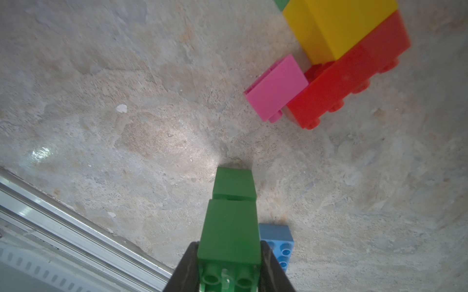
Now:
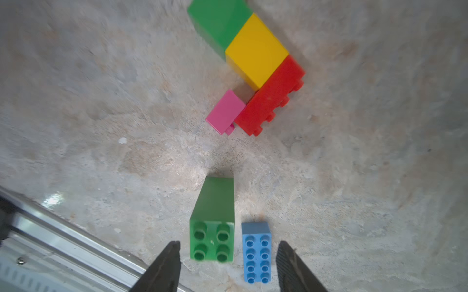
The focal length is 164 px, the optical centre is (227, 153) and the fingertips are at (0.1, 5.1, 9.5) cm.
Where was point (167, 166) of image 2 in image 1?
[179, 149]
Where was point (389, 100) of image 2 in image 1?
out of view
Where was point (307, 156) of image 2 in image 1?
[356, 159]
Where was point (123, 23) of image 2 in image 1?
out of view
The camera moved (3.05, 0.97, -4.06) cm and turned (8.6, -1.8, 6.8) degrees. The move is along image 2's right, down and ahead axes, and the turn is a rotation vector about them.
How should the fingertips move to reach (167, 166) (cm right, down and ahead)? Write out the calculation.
Match in image 1: (179, 149)
Lens distortion: small
Corrected for the turn = (179, 149) rotated by (-8.6, 1.8, -6.8) degrees = (185, 179)
Disparity in x = 185 − 167 = 18 px
Pixels from centre = 185 − 227 = -42 px
Depth = (focal length × move right − pixels from centre × move ahead) ÷ disparity = (164 × 3.05 − (-42) × (-4.06)) ÷ 18 = (500.2 − 170.52) ÷ 18 = 329.68 ÷ 18 = 18.3 cm
Right of the camera ≈ -6.7 cm
Down from the camera ≈ 1.3 cm
From the fingertips = (right, down, depth) − fingertips = (-6.7, 1.3, 18.3) − (0.1, 5.1, 9.5) = (-6.8, -3.8, 8.8) cm
Would the fingertips close on that exact spot? no
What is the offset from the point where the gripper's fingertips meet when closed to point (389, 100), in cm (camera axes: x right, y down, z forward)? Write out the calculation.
Match in image 1: out of view, so can't triangulate
Estimated depth ≈ 16.3 cm
Right of the camera ≈ 16.1 cm
Down from the camera ≈ -5.0 cm
From the fingertips = (right, down, depth) − fingertips = (16.1, -5.0, 16.3) − (0.1, 5.1, 9.5) = (16.0, -10.1, 6.8) cm
Would the fingertips close on that exact spot? no
